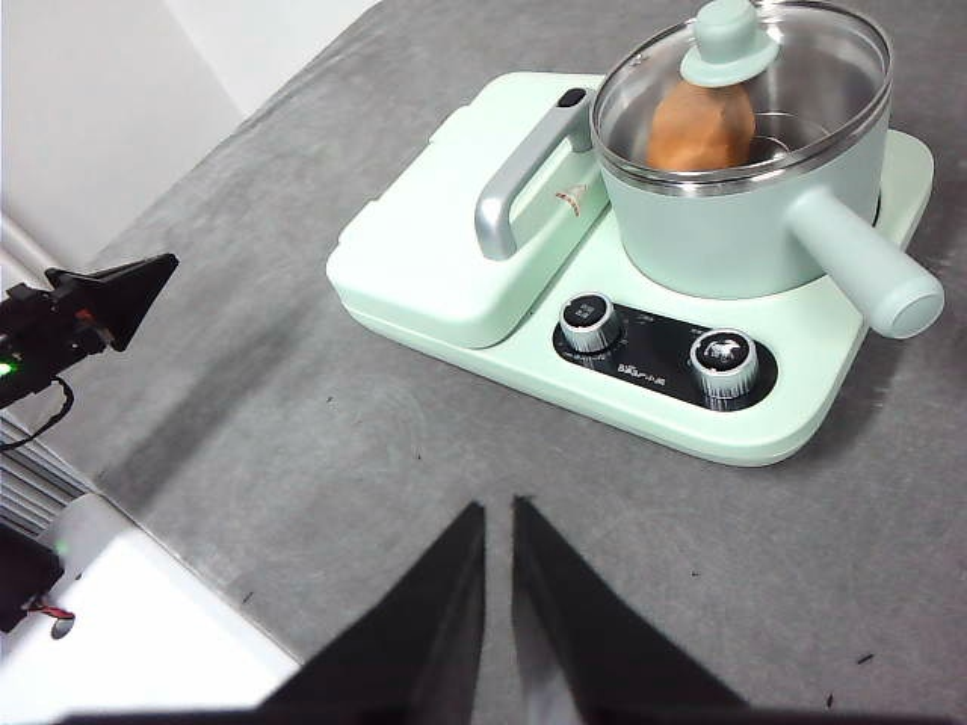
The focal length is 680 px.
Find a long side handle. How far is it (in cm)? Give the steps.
Location: (865, 262)
Edge pixels: (798, 197), (927, 327)
Size in the image = √((927 - 798)² + (327 - 197)²) = 183 px
Physical size ≈ 8.7 cm
Depth = focal length · physical size / size in the image = 680 · 8.7 / 183 = 32.3 cm
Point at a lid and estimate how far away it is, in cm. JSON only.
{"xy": [741, 94], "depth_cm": 37.8}
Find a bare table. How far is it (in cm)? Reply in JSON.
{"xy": [304, 425], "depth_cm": 53.4}
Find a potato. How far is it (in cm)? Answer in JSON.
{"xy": [698, 127], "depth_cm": 37.8}
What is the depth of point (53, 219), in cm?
136.9
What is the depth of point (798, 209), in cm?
34.2
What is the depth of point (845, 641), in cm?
32.3
